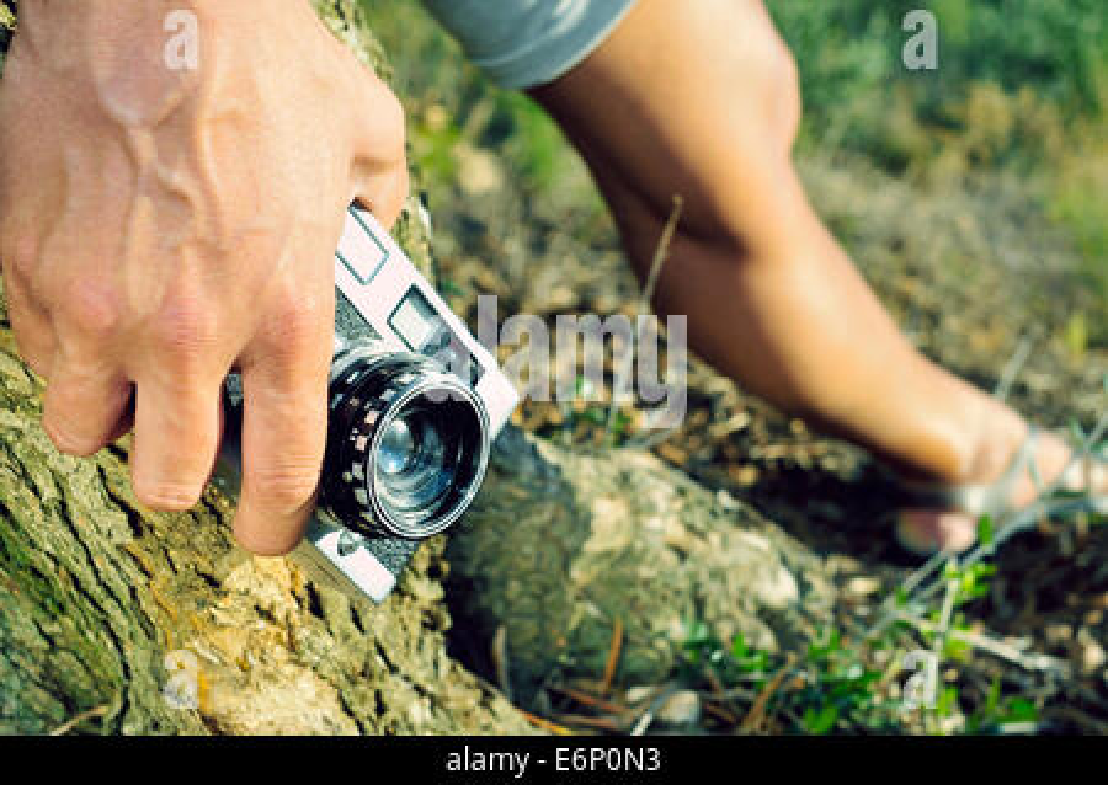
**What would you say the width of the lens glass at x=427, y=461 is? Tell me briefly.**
About 3.6 cm, judging by the image.

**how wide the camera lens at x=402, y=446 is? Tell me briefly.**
Just about 4.8 cm.

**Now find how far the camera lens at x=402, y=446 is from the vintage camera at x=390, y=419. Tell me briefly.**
Somewhere around 4.5 cm.

